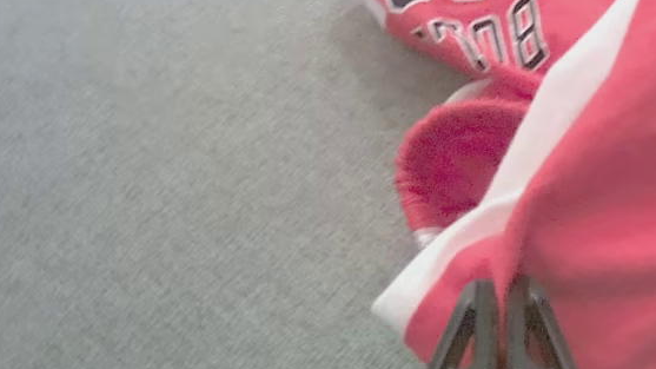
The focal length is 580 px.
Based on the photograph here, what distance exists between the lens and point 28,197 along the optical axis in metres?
0.245

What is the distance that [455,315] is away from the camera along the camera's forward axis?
0.087 metres

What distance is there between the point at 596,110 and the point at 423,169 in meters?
0.061

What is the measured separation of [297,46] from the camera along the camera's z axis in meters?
0.254

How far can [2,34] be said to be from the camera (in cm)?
33.5

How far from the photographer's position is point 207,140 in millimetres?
231

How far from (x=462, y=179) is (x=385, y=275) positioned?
0.038 meters

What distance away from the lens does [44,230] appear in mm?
230

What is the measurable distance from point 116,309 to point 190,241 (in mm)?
29

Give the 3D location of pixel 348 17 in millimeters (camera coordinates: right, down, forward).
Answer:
(10, -70, 260)

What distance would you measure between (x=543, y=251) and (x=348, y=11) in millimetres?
190

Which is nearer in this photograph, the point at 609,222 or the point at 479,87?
the point at 609,222

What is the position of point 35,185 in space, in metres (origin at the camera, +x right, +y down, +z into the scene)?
(-0.103, 0.002, 0.248)

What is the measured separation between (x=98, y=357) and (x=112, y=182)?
6.9 centimetres

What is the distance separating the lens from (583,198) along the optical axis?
0.092 meters

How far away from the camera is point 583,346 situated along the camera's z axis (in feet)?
0.294

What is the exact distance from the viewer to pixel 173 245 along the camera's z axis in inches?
7.99

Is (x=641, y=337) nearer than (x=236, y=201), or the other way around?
(x=641, y=337)

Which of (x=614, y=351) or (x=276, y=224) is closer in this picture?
(x=614, y=351)

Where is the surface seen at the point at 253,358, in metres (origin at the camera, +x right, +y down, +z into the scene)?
(-0.020, 0.048, 0.166)

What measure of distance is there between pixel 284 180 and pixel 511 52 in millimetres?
85

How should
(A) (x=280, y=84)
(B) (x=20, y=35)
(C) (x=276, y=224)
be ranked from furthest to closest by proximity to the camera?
(B) (x=20, y=35) → (A) (x=280, y=84) → (C) (x=276, y=224)

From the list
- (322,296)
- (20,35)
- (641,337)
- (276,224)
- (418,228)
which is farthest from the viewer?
(20,35)
